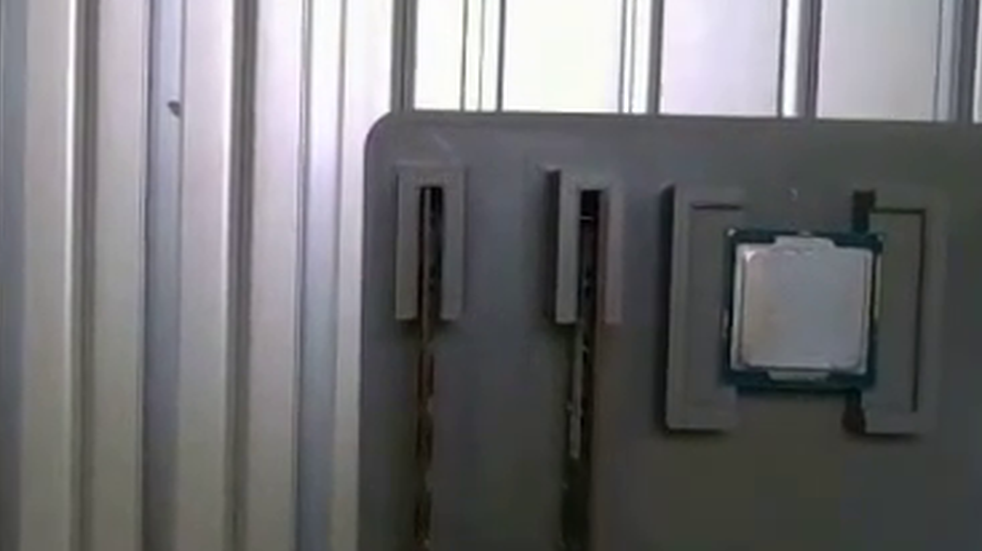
Would the square silver processor chip go between two walls 3in apart? Return a boolean. true
